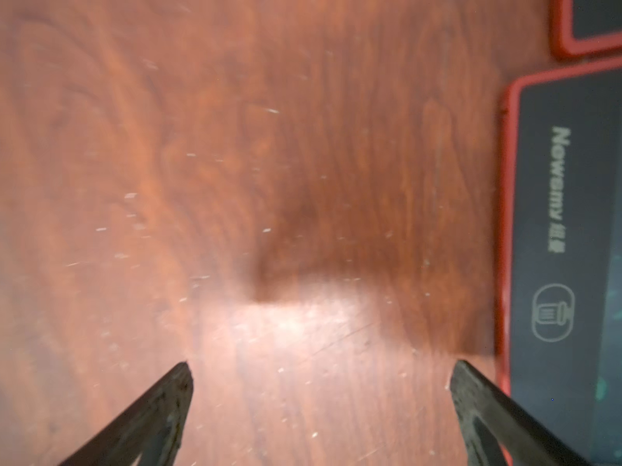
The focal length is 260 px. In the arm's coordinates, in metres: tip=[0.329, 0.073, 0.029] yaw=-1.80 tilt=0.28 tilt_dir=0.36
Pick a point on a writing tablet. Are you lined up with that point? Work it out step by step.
Writing tablet: at (569, 242)
Where the gripper would land: (334, 345)
Offset right in the image ≈ 0.078 m
Offset up in the image ≈ 0.048 m
Image right, in the arm's axes = (cos(yaw), sin(yaw)) = (cos(-1.80), sin(-1.80)) = (-0.227, -0.974)
Image up, in the arm's axes = (-sin(yaw), cos(yaw)) = (0.974, -0.227)
Move = offset right * image right + offset up * image up = 0.078 * (-0.227, -0.974) + 0.048 * (0.974, -0.227) = (0.029, -0.087) m
Target = tip + move = (0.329, 0.073) + (0.029, -0.087) = (0.358, -0.014) m
Distance to move = sqrt(0.029^2 + (-0.087)^2) = 0.092 m
Lined up (within 0.02 m)? 0.092 >= 0.02, so no
